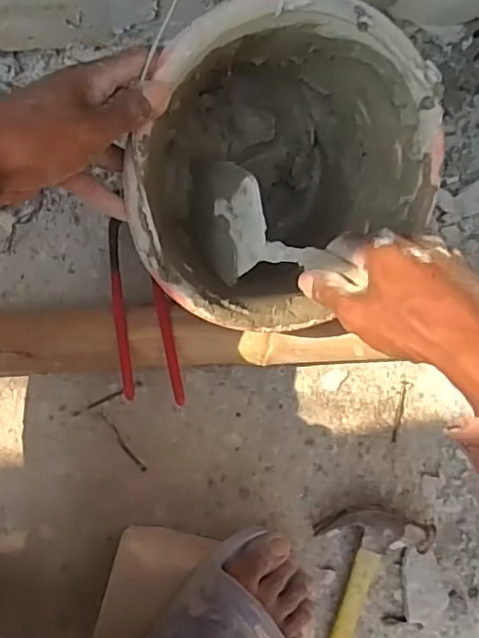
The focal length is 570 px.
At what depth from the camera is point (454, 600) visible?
0.63m

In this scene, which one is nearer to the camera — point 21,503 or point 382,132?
point 382,132

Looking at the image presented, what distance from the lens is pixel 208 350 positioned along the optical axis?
1.726 feet

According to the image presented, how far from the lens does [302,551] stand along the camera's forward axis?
0.61m

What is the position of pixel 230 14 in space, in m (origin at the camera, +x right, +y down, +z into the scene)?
(-0.007, -0.204, 0.389)

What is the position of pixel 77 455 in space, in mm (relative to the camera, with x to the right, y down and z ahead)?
(-168, 142, 577)

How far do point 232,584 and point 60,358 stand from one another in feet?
0.82

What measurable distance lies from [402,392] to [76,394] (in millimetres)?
344

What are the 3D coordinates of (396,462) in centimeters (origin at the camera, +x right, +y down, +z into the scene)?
(16.7, 15.5, 62.6)

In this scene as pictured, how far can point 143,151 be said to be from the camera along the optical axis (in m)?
0.40

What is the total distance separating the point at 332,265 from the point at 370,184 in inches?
5.03

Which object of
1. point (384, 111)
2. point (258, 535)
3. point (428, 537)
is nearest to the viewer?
point (384, 111)

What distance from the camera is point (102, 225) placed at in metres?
0.58

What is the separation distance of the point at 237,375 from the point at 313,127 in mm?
256

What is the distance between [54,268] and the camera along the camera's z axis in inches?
22.70

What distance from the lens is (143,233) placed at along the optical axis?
1.360 ft

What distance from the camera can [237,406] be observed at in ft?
1.97

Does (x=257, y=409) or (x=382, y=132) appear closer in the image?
(x=382, y=132)

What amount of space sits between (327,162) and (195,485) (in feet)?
1.16

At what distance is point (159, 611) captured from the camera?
19.92 inches

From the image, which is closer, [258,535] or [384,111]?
[384,111]

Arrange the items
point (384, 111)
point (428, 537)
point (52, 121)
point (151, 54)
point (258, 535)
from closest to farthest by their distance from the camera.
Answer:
point (52, 121)
point (151, 54)
point (384, 111)
point (258, 535)
point (428, 537)

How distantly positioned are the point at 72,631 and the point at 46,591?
0.160ft
